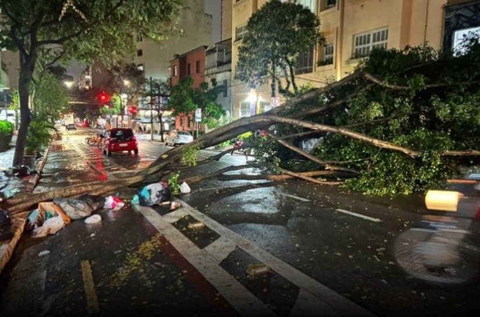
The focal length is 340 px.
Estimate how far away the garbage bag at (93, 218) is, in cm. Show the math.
Opposite edges: (84, 221), (101, 217)
Real size ≈ 37.6 cm
Size in the image = √((101 − 84)² + (221 − 217)²) = 17 px
Depth = focal length × real size ÷ size in the image = 340 × 37.6 ÷ 17 = 752.0 cm
